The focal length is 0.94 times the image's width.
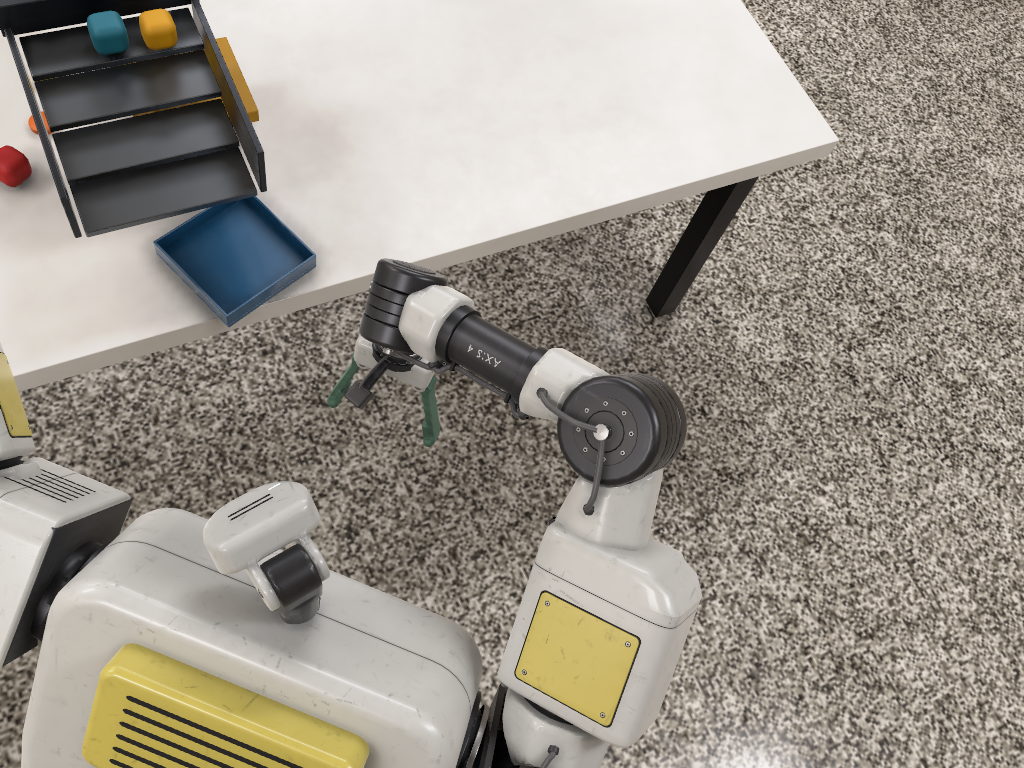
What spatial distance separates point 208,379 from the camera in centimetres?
228.6

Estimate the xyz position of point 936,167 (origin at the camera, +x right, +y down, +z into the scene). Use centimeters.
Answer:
(132.3, -67.5, 302.3)

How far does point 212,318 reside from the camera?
1.53 metres

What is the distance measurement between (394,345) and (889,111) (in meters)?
2.61

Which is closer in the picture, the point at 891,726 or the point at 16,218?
the point at 16,218

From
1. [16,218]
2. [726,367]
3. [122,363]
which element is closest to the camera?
[16,218]

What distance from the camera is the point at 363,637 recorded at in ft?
3.06

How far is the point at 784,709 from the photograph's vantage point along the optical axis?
7.130 ft

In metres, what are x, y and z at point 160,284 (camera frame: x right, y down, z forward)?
(-0.557, -0.158, 1.538)

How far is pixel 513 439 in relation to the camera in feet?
7.72

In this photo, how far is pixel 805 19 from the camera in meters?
3.23

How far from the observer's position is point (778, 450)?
8.103 ft

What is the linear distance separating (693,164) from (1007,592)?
139.9 centimetres

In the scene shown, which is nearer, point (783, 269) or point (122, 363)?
point (122, 363)

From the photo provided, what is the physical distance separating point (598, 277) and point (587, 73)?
782 millimetres

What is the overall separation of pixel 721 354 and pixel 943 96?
53.50 inches

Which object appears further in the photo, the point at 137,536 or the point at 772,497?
the point at 772,497

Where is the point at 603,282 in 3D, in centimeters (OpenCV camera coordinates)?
(24.6, -27.3, 260.8)

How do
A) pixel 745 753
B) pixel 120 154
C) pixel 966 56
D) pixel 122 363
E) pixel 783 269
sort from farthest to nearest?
pixel 966 56 > pixel 783 269 > pixel 122 363 > pixel 745 753 > pixel 120 154

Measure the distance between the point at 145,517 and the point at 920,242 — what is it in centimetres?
251.8

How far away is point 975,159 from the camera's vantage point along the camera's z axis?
3070 mm

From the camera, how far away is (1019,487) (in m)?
2.55

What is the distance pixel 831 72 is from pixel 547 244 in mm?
1234
